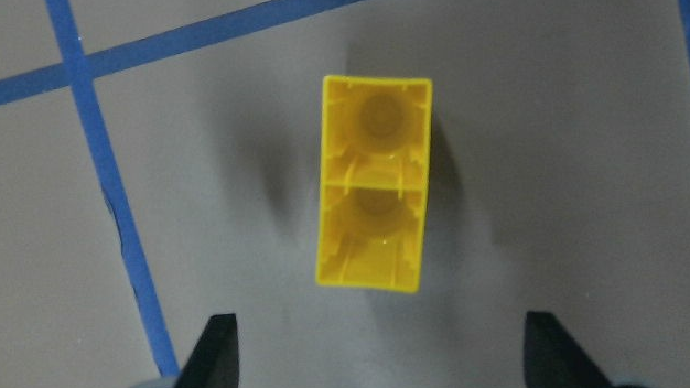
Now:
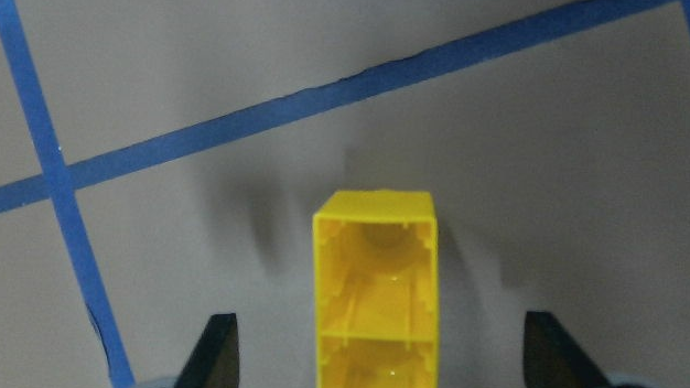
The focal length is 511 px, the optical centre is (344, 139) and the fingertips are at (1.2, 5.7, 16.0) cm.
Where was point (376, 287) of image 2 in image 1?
[372, 163]
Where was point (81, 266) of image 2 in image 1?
[97, 151]
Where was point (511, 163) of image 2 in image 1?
[499, 62]
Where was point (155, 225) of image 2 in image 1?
[169, 114]
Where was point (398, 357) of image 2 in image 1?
[389, 229]
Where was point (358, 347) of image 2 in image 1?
[354, 216]
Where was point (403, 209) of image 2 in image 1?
[403, 79]
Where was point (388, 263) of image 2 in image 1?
[383, 148]
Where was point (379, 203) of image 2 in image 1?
[381, 78]
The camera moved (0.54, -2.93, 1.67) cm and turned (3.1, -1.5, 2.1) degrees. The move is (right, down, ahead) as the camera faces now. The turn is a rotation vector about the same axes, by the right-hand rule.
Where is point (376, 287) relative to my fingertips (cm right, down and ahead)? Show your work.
Match in image 1: (372, 163)
Lens distortion: small
Corrected for the turn = (372, 163) rotated by (-3.1, 1.5, -2.1) degrees = (387, 190)
Disparity in y = 190 - 287 = -97 px
Pixels from centre = 190 - 139 = 51 px
Depth = (focal length * move down - pixels from centre * move ahead) / disparity = (511 * (-2.93) - 51 * 1.67) / (-97) = (-1497.23 - 85.17) / (-97) = -1582.4 / (-97) = 16.3 cm
Right of the camera = (x - centre x) * depth / focal length = (376 - 344) * 16.3 / 511 = 1.0 cm
Down from the camera = (y - centre y) * depth / focal length = (287 - 139) * 16.3 / 511 = 4.7 cm
From the fingertips = (right, down, depth) - fingertips = (1.0, 4.7, 16.3) - (1.2, 5.7, 16.0) = (-0.2, -1.0, 0.3) cm
Between the fingers? yes
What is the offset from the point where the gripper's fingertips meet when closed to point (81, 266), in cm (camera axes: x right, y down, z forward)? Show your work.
Match in image 1: (97, 151)
Lens distortion: small
Corrected for the turn = (97, 151) rotated by (-3.1, 1.5, -2.1) degrees = (114, 187)
Disparity in y = 187 - 266 = -79 px
Pixels from centre = 187 - 139 = 48 px
Depth = (focal length * move down - pixels from centre * move ahead) / disparity = (511 * (-2.93) - 48 * 1.67) / (-79) = (-1497.23 - 80.16) / (-79) = -1577.39 / (-79) = 20.0 cm
Right of the camera = (x - centre x) * depth / focal length = (81 - 344) * 20.0 / 511 = -10.3 cm
Down from the camera = (y - centre y) * depth / focal length = (266 - 139) * 20.0 / 511 = 5.0 cm
From the fingertips = (right, down, depth) - fingertips = (-10.3, 5.0, 20.0) - (1.2, 5.7, 16.0) = (-11.5, -0.7, 4.0) cm
Between the fingers? no
